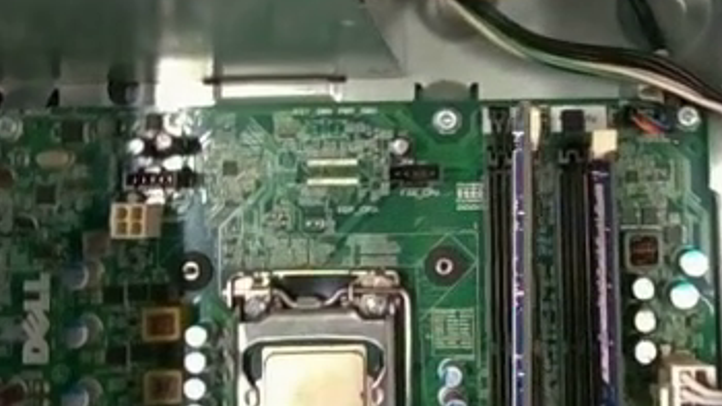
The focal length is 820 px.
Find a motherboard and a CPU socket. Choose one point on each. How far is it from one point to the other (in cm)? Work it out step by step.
Motherboard: pixel (211, 330), depth ≈ 24.0 cm
CPU socket: pixel (320, 371), depth ≈ 23.5 cm
Gap in the image plane ≈ 3.5 cm
Depth gap = 24.0 − 23.5 = 0.5 cm
Total distance = √(gap in the image plane² + depth gap²) = √(3.5² + 0.5²) = 3.5 cm
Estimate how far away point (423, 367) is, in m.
0.241
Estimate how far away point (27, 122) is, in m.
0.247
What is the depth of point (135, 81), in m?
0.256
